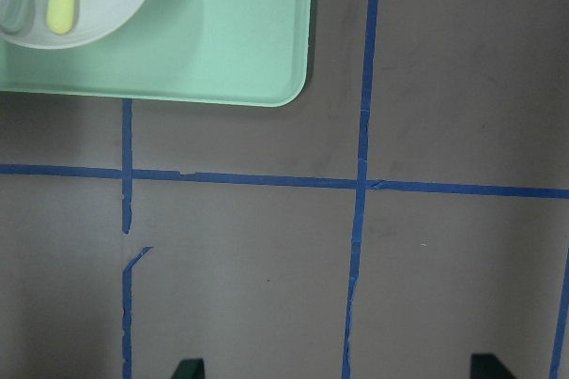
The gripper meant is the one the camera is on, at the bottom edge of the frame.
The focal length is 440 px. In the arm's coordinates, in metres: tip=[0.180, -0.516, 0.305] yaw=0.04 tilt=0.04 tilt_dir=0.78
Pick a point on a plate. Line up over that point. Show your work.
Plate: pixel (107, 6)
Where the gripper would land: (308, 242)
Offset right in the image ≈ -0.190 m
Offset up in the image ≈ 0.240 m
Image right, in the arm's axes = (cos(yaw), sin(yaw)) = (cos(0.04), sin(0.04)) = (0.999, 0.040)
Image up, in the arm's axes = (-sin(yaw), cos(yaw)) = (-0.040, 0.999)
Move = offset right × image right + offset up × image up = -0.190 × (0.999, 0.040) + 0.240 × (-0.040, 0.999) = (-0.199, 0.232) m
New position = tip + move = (0.180, -0.516) + (-0.199, 0.232) = (-0.019, -0.284) m
Length of the move = √((-0.199)² + 0.232²) = 0.306 m
Lined up before moving (within 0.02 m)? 0.306 ≥ 0.02, so no
